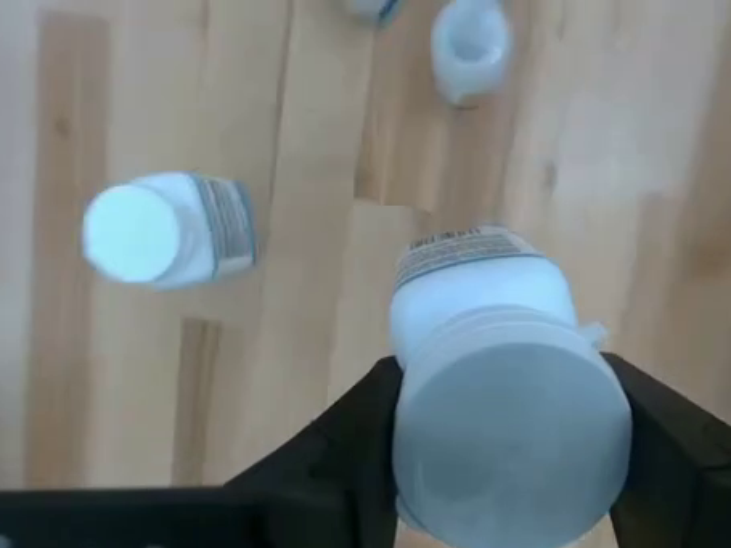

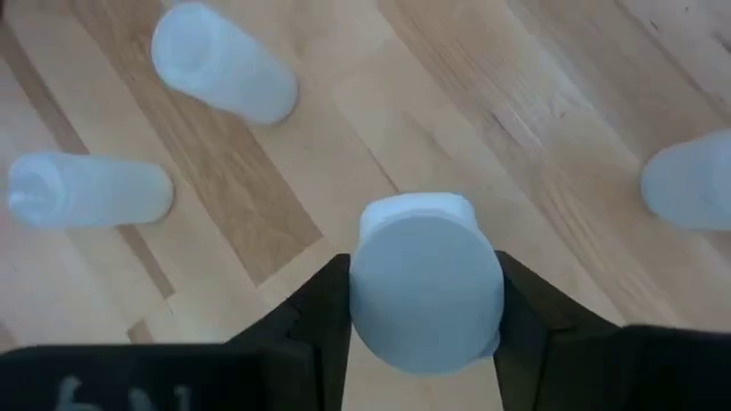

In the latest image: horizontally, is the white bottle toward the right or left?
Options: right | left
left
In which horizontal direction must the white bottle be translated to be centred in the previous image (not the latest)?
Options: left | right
right
